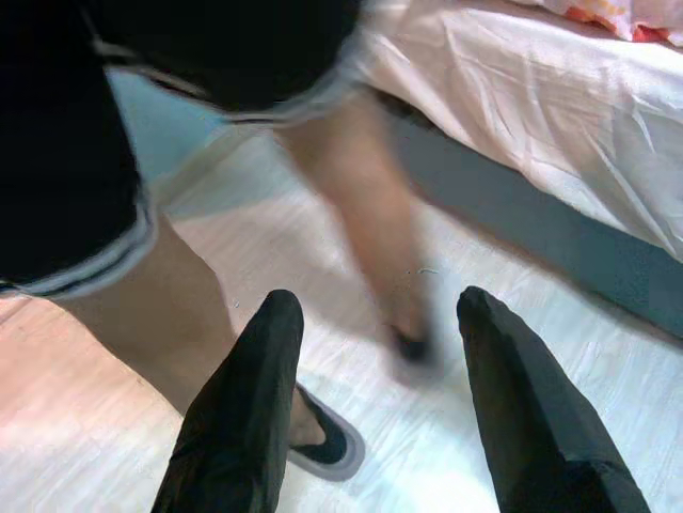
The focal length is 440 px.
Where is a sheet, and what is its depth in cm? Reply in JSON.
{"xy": [572, 106], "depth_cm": 53.6}
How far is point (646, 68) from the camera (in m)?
0.462
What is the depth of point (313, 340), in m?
0.741
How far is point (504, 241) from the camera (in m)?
0.826
